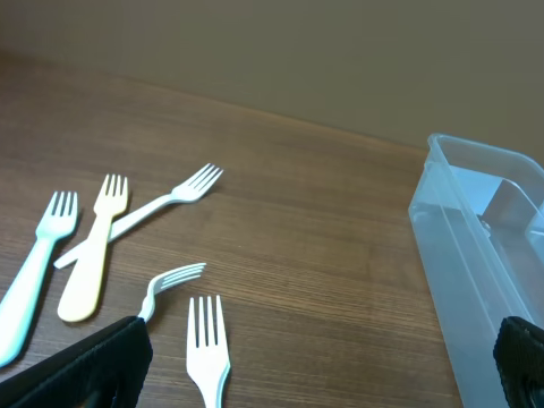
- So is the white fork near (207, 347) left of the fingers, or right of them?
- Left.
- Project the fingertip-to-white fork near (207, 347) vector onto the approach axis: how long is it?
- Around 0.109m.
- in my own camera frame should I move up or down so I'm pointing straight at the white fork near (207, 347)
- Down.
